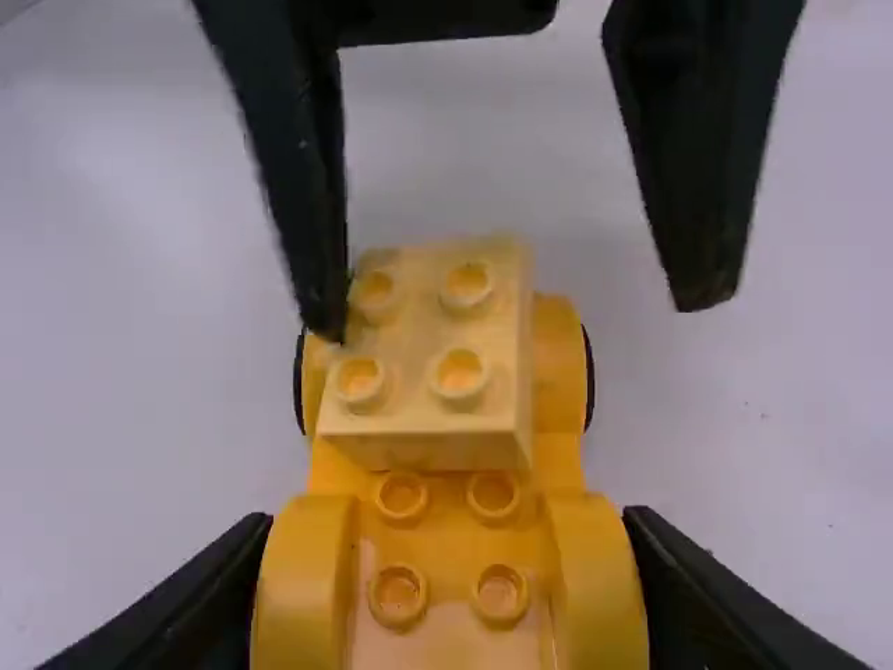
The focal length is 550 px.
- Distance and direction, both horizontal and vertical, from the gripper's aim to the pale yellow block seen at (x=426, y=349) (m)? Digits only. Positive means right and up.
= (-0.004, +0.031)
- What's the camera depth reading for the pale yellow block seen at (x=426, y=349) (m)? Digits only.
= 0.092
